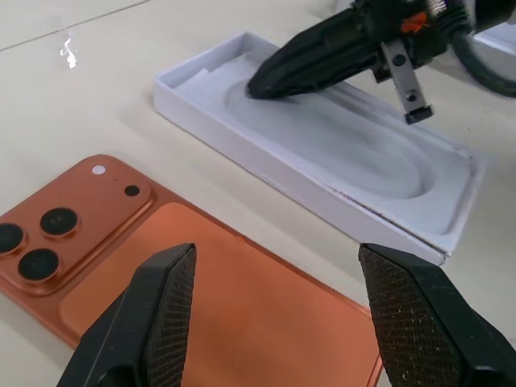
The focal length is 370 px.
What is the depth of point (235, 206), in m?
0.186
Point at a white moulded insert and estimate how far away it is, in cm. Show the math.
Position in the image: (387, 180)
Opposite edges: (180, 65), (464, 223)
Size in the image = √((464 − 180)² + (223 − 65)²) = 325 px
Actual size ≈ 18.4 cm
Distance = focal length × actual size / size in the image = 370 × 18.4 / 325 = 20.9 cm
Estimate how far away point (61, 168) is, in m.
0.183
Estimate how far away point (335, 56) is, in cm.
20.0
